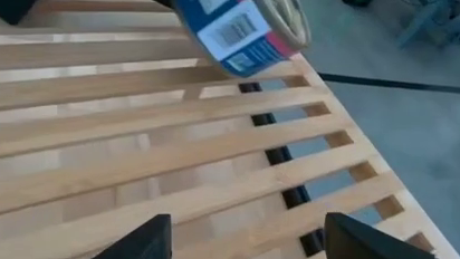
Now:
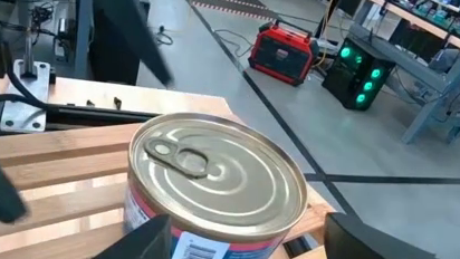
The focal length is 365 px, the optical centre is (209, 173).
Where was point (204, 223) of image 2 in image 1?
moved
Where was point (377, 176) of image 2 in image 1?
[365, 78]
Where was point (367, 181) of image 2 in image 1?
[354, 82]
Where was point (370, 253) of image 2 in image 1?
on the gripper
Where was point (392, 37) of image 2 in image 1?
out of view
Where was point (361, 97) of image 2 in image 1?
out of view
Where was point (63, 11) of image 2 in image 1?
out of view
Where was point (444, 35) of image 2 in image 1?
out of view
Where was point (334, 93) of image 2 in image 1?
out of view
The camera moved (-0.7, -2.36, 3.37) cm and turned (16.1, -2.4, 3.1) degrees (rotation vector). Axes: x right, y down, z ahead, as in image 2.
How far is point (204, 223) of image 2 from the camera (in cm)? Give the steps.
Same point in image 1: it moved, so can't triangulate
Estimated depth ≈ 13.9 cm
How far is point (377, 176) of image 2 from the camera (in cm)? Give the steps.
Same point in image 1: (365, 78)
Lens distortion: small
Corrected for the turn = (365, 78) rotated by (-16.1, 2.4, -3.1) degrees = (375, 173)
Shift in y = 173 − 176 = -3 px, too small to triangulate
Estimated depth ≈ 241.0 cm
